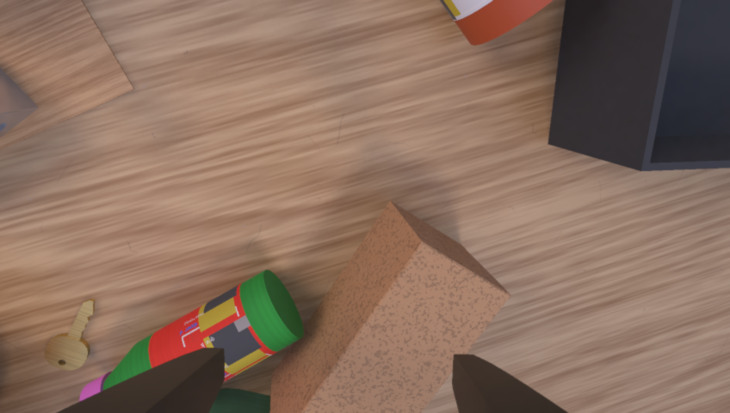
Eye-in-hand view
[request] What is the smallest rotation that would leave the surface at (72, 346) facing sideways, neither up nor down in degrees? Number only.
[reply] 90
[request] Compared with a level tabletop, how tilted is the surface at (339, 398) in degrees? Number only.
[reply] 0
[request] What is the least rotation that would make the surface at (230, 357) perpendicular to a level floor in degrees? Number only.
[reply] 85
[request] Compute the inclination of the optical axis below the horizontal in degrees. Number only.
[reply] 71
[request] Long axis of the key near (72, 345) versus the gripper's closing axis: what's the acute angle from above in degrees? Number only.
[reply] 61
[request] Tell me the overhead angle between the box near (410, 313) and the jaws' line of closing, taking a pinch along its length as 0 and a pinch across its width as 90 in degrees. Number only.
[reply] 57
